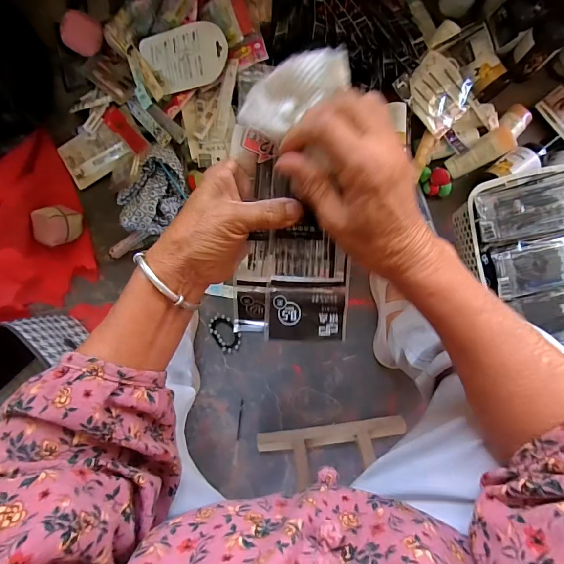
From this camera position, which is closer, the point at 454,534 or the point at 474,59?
the point at 454,534

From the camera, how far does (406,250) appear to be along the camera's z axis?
232mm

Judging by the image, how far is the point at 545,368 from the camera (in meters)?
0.226

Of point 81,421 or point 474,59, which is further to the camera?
point 474,59

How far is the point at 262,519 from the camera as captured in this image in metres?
0.247

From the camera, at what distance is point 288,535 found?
218 millimetres

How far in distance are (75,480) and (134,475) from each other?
4.6cm

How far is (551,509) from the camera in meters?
0.209

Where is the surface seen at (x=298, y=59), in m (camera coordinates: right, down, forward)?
(0.011, -0.144, 0.234)

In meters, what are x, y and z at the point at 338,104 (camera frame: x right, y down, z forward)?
(0.034, -0.107, 0.217)

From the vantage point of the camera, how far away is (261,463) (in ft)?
2.428

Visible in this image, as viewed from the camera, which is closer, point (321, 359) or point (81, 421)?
point (81, 421)

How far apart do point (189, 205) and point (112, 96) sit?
0.659 m

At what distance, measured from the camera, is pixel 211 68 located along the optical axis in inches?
27.03

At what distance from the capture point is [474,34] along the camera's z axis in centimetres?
68.3

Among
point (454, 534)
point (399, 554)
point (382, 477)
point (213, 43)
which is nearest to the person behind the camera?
point (399, 554)

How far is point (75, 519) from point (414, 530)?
202mm

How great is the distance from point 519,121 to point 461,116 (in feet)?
0.383

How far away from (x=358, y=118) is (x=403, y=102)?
0.567 m

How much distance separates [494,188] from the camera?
51.2 cm

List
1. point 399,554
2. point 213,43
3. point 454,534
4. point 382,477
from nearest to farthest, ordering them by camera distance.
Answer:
point 399,554, point 454,534, point 382,477, point 213,43

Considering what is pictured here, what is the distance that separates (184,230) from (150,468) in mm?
210

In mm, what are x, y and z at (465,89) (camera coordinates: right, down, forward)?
(356, -374, 702)
